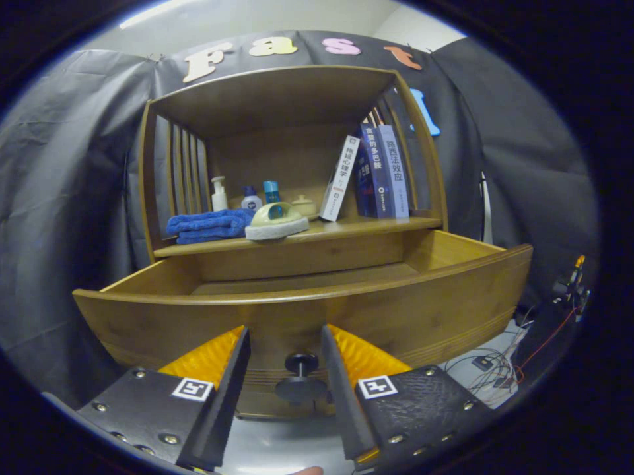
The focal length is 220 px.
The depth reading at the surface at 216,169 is 0.637 metres.
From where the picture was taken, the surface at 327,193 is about 0.574 metres away.
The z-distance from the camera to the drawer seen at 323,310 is 0.138 metres.
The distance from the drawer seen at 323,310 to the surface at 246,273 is 0.370 metres.
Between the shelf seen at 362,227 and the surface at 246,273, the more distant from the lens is the surface at 246,273.
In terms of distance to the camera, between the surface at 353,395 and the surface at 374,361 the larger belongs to the surface at 374,361.
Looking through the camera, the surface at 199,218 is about 0.373 metres away.
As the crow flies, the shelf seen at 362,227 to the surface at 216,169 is 0.556 metres.
